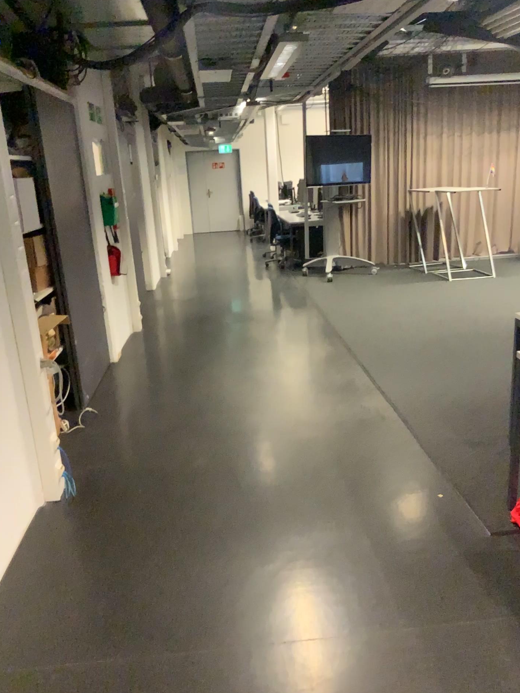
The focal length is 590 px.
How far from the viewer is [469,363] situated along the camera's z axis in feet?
14.7

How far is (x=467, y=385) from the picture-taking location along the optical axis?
4030 mm

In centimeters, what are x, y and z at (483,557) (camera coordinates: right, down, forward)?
(88, 82, 231)

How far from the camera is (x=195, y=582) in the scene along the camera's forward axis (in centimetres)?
228

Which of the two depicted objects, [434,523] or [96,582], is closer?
[96,582]

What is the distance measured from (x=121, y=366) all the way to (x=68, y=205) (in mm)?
1406

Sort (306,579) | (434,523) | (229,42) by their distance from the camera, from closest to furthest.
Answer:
(306,579) → (434,523) → (229,42)

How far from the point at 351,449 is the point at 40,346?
1735 millimetres

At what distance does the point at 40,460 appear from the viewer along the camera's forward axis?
2.77 metres

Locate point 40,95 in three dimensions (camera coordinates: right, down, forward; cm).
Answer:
(-138, -159, 371)

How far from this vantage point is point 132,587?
2.27 m

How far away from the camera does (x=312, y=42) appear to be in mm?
3224

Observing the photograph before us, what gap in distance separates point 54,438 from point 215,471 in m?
0.82

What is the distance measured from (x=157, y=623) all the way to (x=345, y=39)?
9.93 ft

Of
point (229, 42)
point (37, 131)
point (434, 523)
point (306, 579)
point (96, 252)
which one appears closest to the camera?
point (306, 579)

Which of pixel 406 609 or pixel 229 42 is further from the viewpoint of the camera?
pixel 229 42

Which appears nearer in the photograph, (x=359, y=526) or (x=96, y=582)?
(x=96, y=582)

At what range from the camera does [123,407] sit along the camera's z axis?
13.0 ft

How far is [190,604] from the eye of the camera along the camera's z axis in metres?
2.16

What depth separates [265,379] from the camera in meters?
4.35

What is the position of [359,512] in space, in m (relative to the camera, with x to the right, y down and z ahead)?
(0.45, 0.75, 2.66)

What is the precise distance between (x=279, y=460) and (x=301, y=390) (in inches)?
39.4

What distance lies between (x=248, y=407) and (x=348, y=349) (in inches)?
54.6
